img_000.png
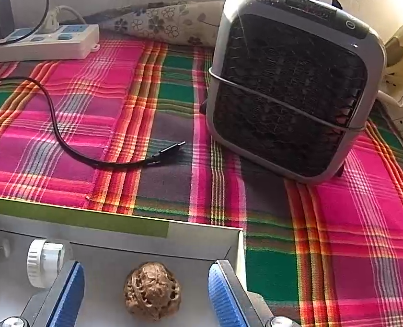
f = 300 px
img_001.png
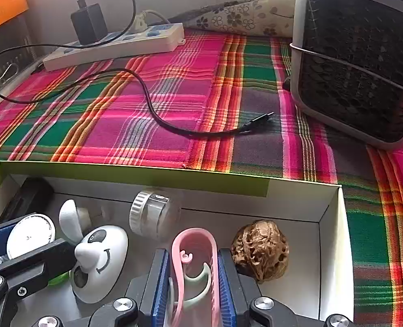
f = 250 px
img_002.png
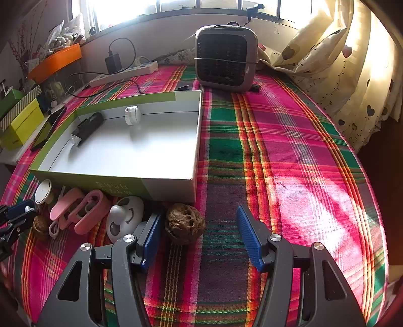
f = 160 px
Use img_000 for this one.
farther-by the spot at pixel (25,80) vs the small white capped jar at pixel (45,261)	16.3 cm
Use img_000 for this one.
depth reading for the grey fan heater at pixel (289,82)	18.3 cm
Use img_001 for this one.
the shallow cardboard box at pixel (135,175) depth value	13.2 cm
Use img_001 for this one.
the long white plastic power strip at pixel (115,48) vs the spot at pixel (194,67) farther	the long white plastic power strip at pixel (115,48)
